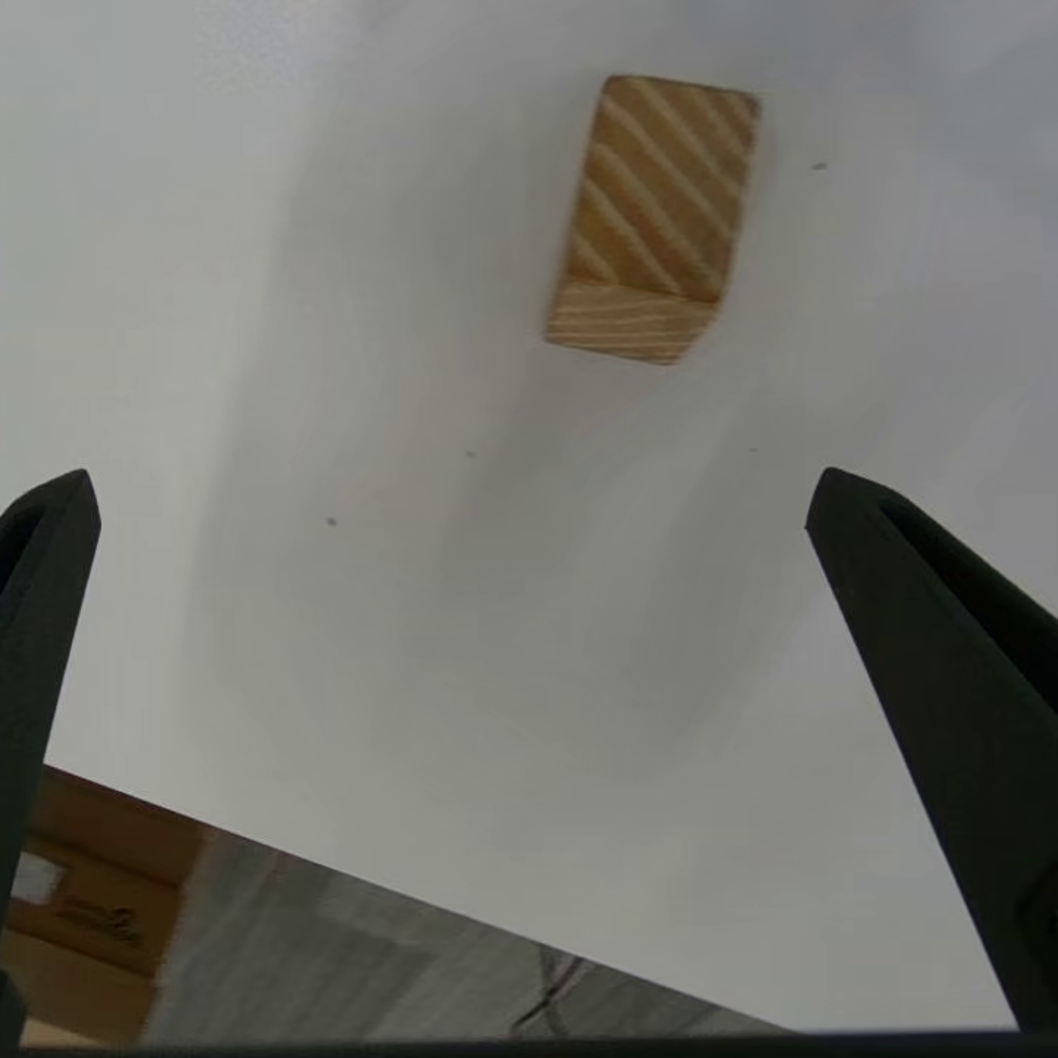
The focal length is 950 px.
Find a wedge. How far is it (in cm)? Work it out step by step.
Location: (653, 221)
Edges: (625, 358), (685, 82)
Size in pixels = sqrt((685 - 625)^2 + (358 - 82)^2) = 282 px
Real size: about 4.5 cm
Distance = focal length * real size / size in pixels = 950 * 4.5 / 282 = 15.2 cm
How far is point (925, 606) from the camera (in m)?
0.099
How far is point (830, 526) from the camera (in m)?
0.123
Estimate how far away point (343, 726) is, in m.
0.265
